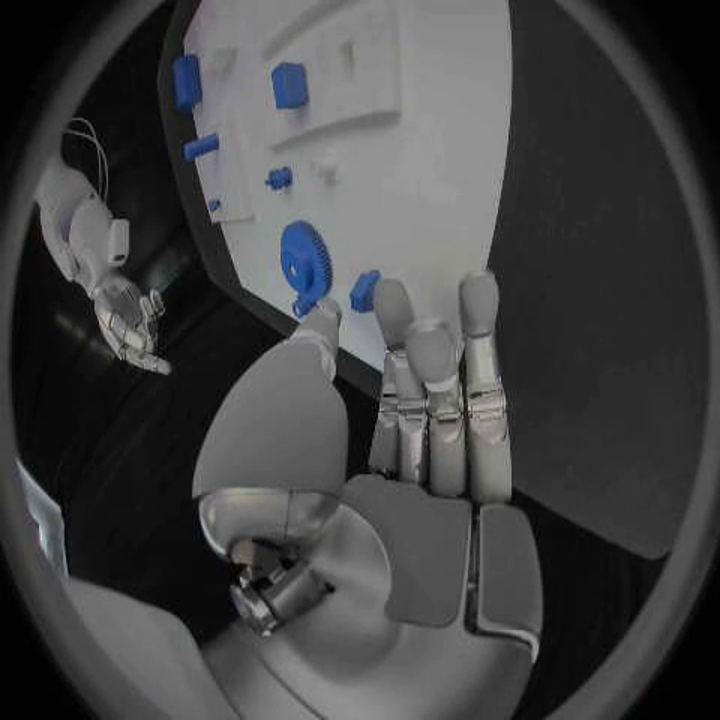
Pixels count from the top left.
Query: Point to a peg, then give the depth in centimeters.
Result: (365, 290), 12.7 cm
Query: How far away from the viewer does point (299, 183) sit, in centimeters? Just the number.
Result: 12.8
